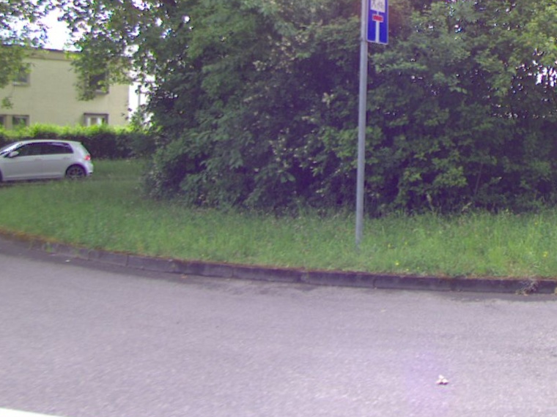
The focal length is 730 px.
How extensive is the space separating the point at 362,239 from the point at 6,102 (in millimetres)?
34609

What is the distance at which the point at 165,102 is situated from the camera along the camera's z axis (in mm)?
15194

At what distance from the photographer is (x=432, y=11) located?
416 inches

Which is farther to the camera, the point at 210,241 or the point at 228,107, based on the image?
the point at 228,107

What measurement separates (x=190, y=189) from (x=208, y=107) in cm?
237

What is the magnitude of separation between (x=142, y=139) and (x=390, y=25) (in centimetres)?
677

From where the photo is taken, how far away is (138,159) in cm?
1611

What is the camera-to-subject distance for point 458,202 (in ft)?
34.1

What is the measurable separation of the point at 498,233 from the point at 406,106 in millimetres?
2833

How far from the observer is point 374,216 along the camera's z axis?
10381 millimetres

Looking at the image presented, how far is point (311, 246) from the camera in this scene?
8.23m

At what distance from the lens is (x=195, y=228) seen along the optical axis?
398 inches

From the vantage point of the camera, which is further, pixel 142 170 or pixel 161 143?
pixel 142 170

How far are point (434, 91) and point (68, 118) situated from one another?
33.5m

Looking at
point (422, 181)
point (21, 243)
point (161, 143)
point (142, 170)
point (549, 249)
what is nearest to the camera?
point (549, 249)

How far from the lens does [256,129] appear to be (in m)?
10.9

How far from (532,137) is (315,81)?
3211 millimetres

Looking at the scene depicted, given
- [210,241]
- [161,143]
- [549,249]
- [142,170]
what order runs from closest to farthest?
[549,249]
[210,241]
[161,143]
[142,170]

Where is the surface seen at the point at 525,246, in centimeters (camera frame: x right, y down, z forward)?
(260, 40, 752)

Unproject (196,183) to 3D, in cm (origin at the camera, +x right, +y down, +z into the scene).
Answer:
(-140, -44, 1295)

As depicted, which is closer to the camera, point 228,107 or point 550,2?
point 550,2

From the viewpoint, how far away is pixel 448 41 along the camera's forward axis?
344 inches

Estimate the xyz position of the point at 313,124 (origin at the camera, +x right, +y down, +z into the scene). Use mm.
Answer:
(527, -1207, 10689)
